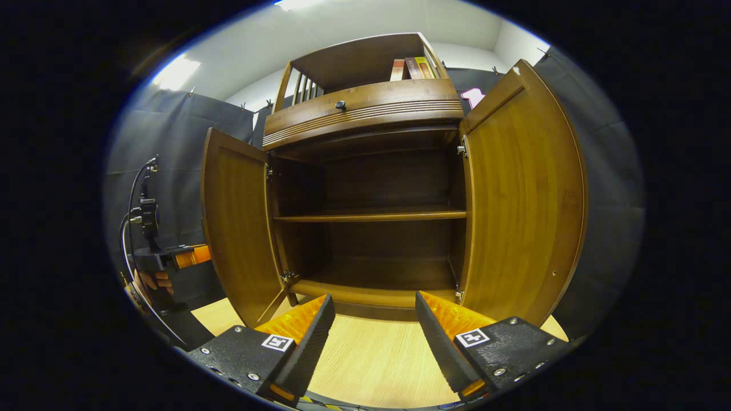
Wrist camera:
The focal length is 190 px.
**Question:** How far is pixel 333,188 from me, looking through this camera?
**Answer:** 850mm

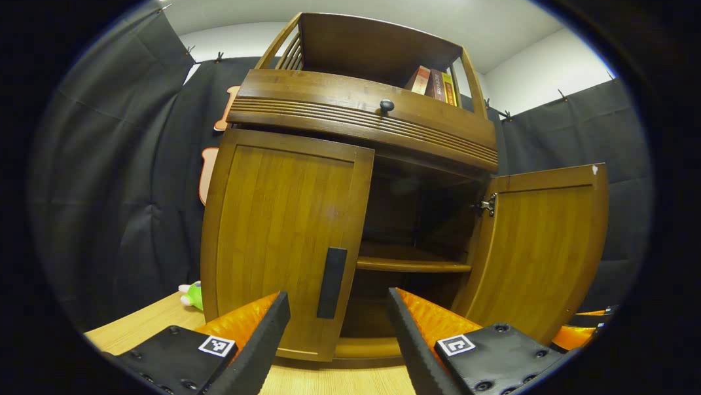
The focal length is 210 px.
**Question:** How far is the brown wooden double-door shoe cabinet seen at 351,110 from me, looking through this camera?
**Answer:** 351mm

